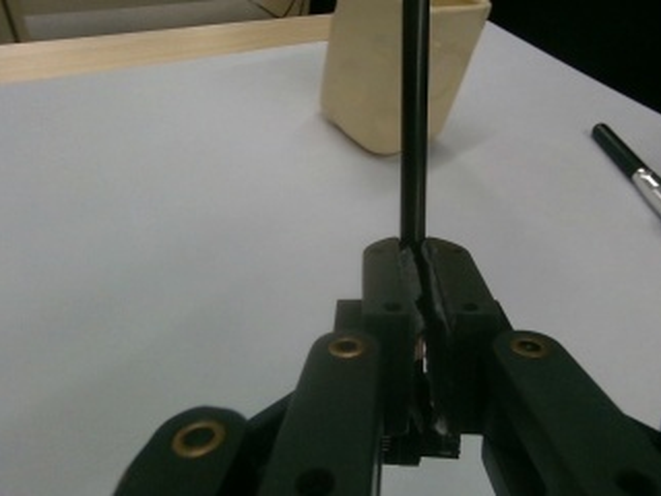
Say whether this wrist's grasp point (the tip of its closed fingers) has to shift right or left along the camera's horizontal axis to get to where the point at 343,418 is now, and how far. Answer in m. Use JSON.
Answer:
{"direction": "left", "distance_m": 0.018}

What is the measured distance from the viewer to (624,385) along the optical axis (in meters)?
0.226

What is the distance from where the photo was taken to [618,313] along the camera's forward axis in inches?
10.33

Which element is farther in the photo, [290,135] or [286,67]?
[286,67]

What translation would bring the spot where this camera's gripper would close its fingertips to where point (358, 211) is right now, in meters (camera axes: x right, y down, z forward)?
(-0.002, -0.031, 0.173)

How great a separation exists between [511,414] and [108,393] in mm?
169

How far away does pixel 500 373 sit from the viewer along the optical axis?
0.066 m

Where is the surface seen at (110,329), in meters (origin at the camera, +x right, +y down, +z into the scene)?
(-0.095, 0.035, 0.203)

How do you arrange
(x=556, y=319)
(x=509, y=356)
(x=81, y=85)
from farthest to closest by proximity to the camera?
(x=81, y=85)
(x=556, y=319)
(x=509, y=356)

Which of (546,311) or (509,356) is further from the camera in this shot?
(546,311)

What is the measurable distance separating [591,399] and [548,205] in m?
0.307

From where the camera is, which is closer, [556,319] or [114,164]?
[556,319]

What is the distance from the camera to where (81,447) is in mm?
170

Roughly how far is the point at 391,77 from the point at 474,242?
0.118m

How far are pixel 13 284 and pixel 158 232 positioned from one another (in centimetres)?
6.5

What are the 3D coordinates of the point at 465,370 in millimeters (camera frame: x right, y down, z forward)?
(24, 22, 77)

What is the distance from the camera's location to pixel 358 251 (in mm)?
261

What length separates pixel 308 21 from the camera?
0.537 metres

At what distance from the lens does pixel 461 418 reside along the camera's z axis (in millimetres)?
79

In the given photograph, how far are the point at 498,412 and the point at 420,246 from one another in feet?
0.150

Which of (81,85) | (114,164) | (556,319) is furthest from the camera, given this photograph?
(81,85)

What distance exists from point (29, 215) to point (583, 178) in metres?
0.392

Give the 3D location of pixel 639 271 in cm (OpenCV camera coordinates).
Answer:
(21.6, 1.7, 29.3)

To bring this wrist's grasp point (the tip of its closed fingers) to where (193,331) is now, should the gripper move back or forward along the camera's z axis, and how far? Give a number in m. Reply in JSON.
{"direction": "forward", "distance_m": 0.096}

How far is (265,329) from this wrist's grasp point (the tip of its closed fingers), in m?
0.119

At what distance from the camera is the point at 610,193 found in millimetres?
359

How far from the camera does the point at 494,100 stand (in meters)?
0.440
